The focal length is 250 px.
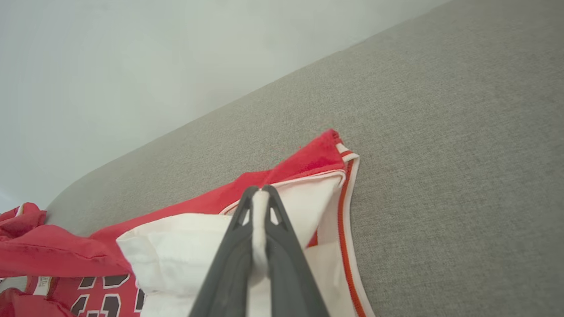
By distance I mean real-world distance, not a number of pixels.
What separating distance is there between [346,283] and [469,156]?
4.40 inches

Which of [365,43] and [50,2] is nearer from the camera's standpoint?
[365,43]

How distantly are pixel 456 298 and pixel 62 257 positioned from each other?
1.072 ft

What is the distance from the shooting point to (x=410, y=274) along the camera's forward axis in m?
0.13

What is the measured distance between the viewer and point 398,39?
32.8cm

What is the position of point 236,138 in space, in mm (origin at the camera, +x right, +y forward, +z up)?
(-56, 305, 24)

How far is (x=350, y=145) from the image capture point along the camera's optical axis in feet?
0.69

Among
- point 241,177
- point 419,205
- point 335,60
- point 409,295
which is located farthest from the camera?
point 335,60

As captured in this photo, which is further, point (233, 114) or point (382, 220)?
point (233, 114)

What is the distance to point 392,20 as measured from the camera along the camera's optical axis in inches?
19.98

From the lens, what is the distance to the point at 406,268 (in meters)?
0.13

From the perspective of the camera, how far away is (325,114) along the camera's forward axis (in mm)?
257

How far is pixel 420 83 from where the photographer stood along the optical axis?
0.23 metres

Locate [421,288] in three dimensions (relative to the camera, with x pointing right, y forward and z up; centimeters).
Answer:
(7.2, 12.2, -6.7)

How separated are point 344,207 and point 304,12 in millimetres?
462

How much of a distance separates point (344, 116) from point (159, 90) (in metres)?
0.53

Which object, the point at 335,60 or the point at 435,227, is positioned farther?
the point at 335,60

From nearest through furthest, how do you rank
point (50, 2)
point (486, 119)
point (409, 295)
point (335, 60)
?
point (409, 295), point (486, 119), point (335, 60), point (50, 2)

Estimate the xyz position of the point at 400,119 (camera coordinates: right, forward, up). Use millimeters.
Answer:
(95, 207, 31)

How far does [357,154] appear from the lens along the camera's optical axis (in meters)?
0.20

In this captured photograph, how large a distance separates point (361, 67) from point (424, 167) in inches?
6.94

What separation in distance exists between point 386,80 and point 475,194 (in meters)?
0.15

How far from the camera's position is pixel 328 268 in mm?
142
